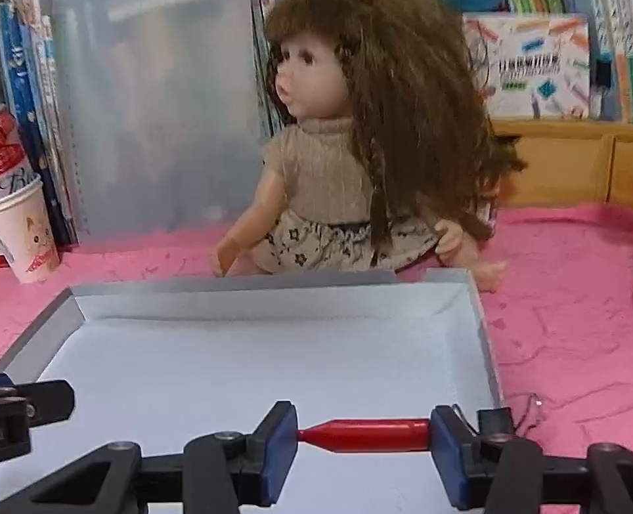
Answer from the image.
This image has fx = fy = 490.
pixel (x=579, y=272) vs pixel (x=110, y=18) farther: pixel (x=110, y=18)
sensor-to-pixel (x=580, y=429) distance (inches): 8.4
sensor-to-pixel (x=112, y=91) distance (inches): 18.0
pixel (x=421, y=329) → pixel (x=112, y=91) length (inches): 15.2
